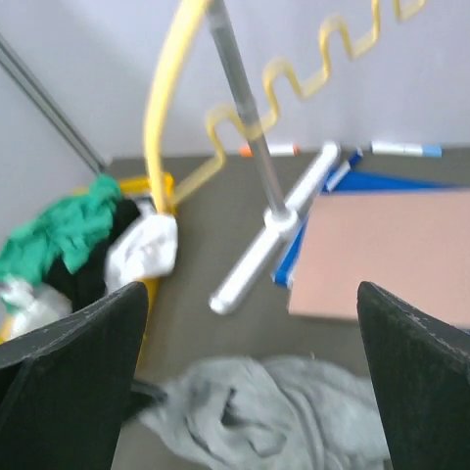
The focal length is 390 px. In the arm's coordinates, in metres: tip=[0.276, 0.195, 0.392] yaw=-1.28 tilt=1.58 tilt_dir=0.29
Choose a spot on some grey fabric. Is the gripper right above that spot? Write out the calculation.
Grey fabric: at (243, 413)
Where the gripper would land: (347, 457)
Error right in the image ≈ -0.106 m
Error up in the image ≈ 0.044 m
Image right, in the arm's axes = (cos(yaw), sin(yaw)) = (cos(-1.28), sin(-1.28)) = (0.287, -0.958)
Image up, in the arm's axes = (-sin(yaw), cos(yaw)) = (0.958, 0.287)
Move = error right · image right + error up · image up = -0.106 · (0.287, -0.958) + 0.044 · (0.958, 0.287) = (0.012, 0.114) m
Target = tip + move = (0.276, 0.195) + (0.012, 0.114) = (0.288, 0.309) m
Length of the move = √(0.012² + 0.114²) = 0.115 m
Lined up (within 0.02 m)? 0.115 ≥ 0.02, so no
